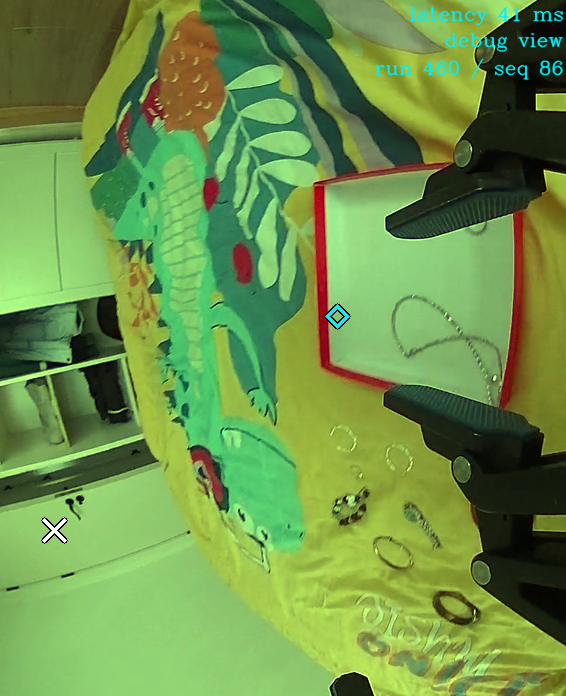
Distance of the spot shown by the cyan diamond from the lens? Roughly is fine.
Measured from the camera, the spot shown by the cyan diamond is 396 mm away.

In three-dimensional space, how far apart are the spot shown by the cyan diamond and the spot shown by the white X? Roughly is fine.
The distance of the spot shown by the cyan diamond from the spot shown by the white X is about 2123 mm.

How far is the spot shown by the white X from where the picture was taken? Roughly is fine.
The depth of the spot shown by the white X is 1574 mm.

